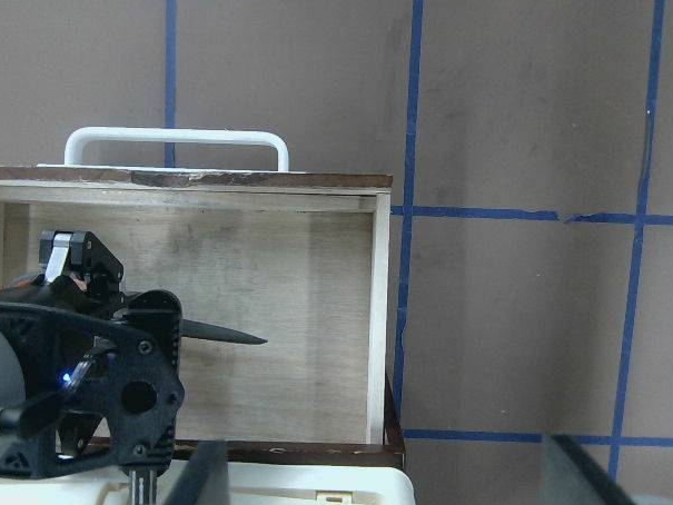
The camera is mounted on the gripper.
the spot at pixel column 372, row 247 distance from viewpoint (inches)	16.1
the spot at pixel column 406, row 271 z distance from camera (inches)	20.8
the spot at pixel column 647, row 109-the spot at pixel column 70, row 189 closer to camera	spot at pixel column 70, row 189
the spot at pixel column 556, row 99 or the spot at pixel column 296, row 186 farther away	spot at pixel column 556, row 99
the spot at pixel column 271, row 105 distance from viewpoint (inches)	20.3
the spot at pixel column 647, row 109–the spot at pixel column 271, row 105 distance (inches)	14.8
